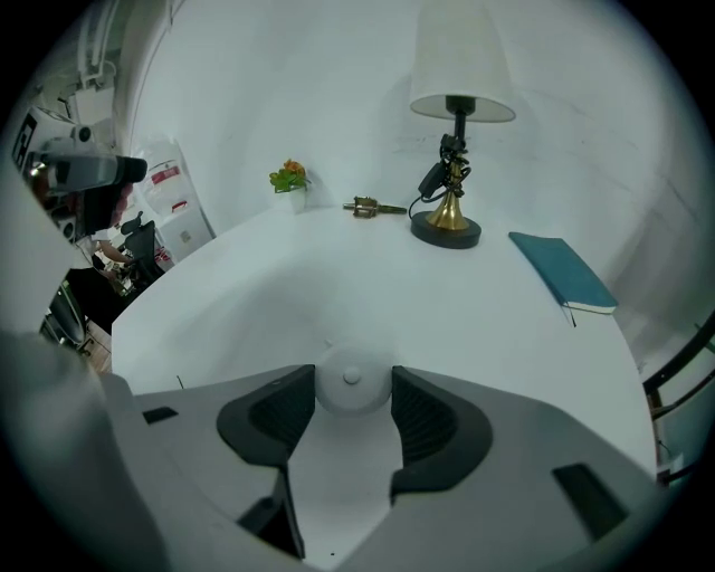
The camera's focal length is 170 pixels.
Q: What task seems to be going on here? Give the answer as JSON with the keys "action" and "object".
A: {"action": "gripping or about to grip", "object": "round white object"}
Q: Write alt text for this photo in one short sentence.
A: A gripper with dark fingers reaches over a white table that has a lamp, a small potted plant and a teal notebook on it.
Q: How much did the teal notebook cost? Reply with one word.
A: Unknown
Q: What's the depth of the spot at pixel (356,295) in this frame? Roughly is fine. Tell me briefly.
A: Approximately 20 cm.
